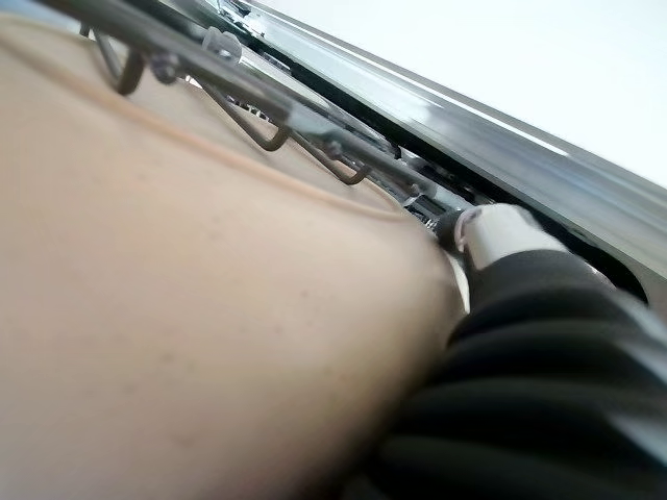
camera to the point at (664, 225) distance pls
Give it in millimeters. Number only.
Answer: 111
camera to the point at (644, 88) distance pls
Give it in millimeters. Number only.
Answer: 112
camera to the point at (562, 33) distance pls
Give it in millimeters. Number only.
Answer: 130
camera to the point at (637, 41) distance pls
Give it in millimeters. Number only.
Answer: 113
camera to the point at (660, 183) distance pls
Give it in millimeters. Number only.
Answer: 109
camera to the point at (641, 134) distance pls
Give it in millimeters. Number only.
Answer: 112
